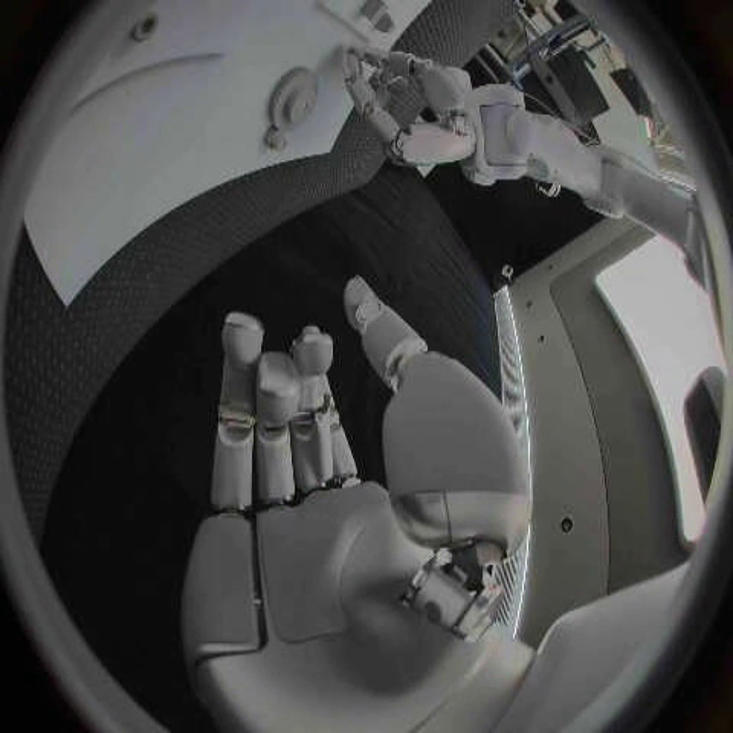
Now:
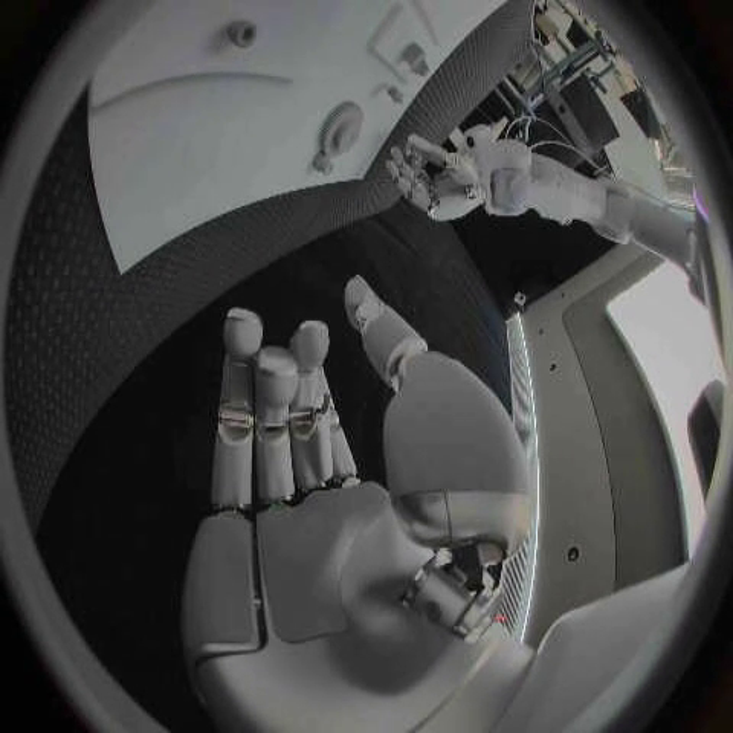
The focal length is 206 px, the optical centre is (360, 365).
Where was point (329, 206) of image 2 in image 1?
[294, 186]
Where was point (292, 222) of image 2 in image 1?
[251, 207]
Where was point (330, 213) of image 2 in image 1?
[296, 192]
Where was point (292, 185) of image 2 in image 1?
[243, 168]
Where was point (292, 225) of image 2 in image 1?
[252, 210]
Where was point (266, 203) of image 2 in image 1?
[216, 192]
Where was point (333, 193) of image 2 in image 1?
[297, 170]
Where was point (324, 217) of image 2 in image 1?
[290, 198]
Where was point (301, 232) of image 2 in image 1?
[265, 217]
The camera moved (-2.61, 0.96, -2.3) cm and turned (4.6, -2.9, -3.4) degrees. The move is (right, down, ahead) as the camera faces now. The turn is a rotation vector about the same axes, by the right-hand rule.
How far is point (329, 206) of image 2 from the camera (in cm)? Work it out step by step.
In image 1: (294, 186)
Lens distortion: too large to triangulate
Depth ≈ 34.1 cm
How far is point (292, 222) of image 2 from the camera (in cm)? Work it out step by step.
In image 1: (251, 207)
Lens distortion: too large to triangulate
Depth ≈ 28.0 cm
